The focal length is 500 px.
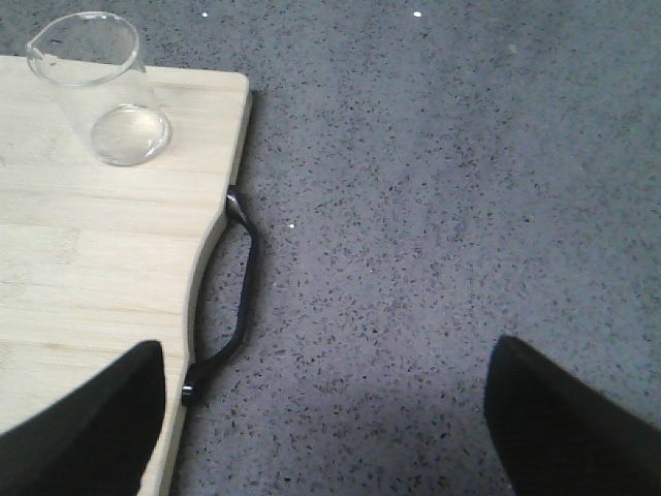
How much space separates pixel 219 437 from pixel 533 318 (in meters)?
0.159

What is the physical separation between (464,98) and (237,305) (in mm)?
198

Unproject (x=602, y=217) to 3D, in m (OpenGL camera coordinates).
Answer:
(0.150, 0.011, -0.285)

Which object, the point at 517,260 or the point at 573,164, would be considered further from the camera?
the point at 573,164

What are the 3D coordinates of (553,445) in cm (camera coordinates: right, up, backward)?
(3.8, -3.7, -9.0)

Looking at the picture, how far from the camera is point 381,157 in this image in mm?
302

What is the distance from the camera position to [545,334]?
0.814 ft

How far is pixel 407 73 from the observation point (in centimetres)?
34.0

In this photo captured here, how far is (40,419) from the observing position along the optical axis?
8.1 cm

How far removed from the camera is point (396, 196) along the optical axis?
288 millimetres

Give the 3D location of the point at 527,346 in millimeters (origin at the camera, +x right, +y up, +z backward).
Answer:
(42, -24, -110)

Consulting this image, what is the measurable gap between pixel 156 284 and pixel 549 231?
20.7 cm

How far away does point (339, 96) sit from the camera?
328mm

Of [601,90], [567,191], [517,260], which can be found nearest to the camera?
[517,260]

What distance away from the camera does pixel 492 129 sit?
1.038 feet

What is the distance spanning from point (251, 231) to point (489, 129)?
163 mm

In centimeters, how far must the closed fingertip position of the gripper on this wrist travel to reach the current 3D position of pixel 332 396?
11.9

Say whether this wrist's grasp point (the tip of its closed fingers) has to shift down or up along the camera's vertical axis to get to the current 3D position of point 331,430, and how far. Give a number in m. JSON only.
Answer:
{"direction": "down", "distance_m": 0.053}

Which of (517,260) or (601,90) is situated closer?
(517,260)

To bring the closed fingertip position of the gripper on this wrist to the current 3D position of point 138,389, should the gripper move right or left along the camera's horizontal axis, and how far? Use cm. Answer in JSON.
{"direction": "left", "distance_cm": 3.9}

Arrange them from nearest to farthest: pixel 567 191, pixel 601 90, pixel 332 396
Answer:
pixel 332 396 → pixel 567 191 → pixel 601 90

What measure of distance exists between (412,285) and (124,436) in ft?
0.601

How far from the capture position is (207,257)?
10.01 inches

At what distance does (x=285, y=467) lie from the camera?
21.4 centimetres

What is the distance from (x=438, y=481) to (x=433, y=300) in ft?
0.269

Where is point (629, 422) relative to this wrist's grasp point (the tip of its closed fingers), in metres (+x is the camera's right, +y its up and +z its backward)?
(0.046, 0.003, 0.037)

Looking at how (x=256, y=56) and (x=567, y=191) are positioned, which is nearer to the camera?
(x=567, y=191)
